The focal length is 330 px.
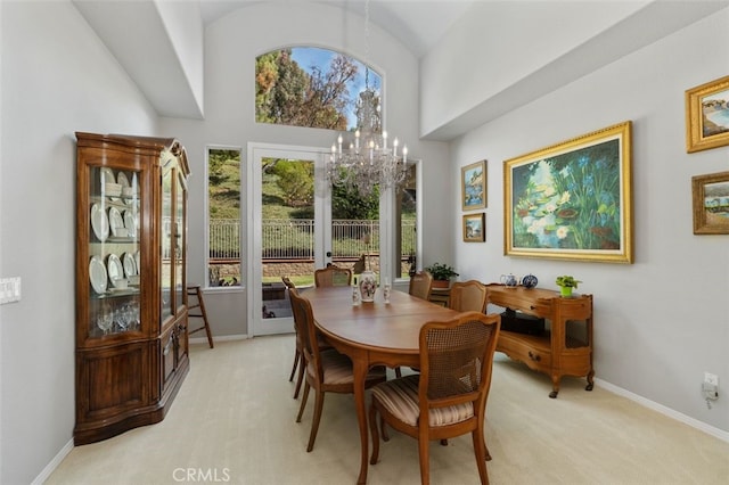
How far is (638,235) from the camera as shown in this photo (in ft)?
8.92

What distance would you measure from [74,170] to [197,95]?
6.46ft

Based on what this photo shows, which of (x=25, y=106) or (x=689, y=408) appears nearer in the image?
(x=25, y=106)

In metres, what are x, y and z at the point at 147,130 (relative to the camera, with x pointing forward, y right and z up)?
(3.62, -2.35, 1.22)

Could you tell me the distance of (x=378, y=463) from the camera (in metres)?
1.92

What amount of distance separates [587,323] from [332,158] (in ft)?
9.52

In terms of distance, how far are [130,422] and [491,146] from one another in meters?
4.62

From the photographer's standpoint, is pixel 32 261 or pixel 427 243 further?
pixel 427 243

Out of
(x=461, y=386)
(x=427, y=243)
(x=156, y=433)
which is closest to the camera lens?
(x=461, y=386)

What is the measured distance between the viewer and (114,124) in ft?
8.98

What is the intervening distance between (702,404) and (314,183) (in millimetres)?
4374

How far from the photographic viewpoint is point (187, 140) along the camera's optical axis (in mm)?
4250

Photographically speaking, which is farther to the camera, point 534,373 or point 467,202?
point 467,202

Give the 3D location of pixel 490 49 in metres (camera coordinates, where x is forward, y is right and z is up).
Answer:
(3.67, 1.38, 2.12)

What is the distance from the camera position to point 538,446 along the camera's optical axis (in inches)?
82.1

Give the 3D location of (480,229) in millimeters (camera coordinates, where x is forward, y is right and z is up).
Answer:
(4574, 1582, 179)

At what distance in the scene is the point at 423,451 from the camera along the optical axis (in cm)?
159

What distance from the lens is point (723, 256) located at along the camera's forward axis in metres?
2.22

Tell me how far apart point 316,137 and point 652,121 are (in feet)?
12.1

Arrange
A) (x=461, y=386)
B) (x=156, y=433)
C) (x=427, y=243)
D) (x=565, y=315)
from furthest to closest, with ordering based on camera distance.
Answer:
(x=427, y=243), (x=565, y=315), (x=156, y=433), (x=461, y=386)

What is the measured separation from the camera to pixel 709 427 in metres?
2.26

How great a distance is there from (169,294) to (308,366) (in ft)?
4.74

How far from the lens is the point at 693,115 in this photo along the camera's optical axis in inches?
92.7
